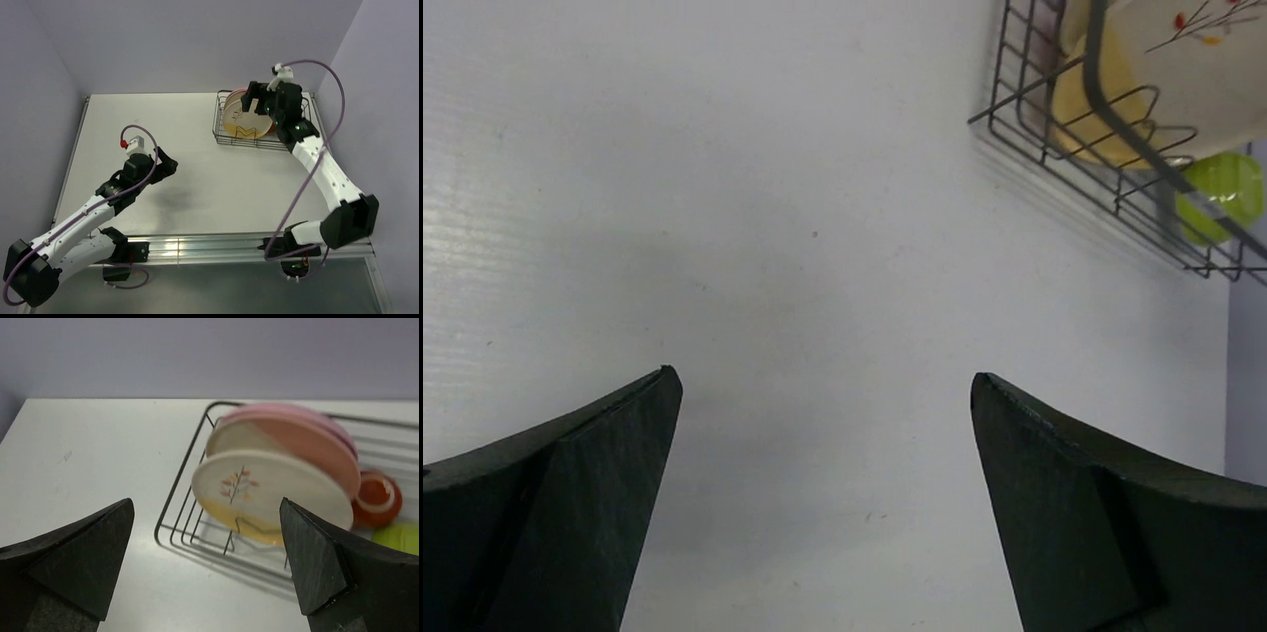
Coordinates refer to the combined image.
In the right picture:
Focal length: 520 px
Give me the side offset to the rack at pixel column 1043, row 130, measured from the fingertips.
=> Right by 16.9 cm.
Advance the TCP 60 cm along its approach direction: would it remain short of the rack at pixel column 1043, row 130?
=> No.
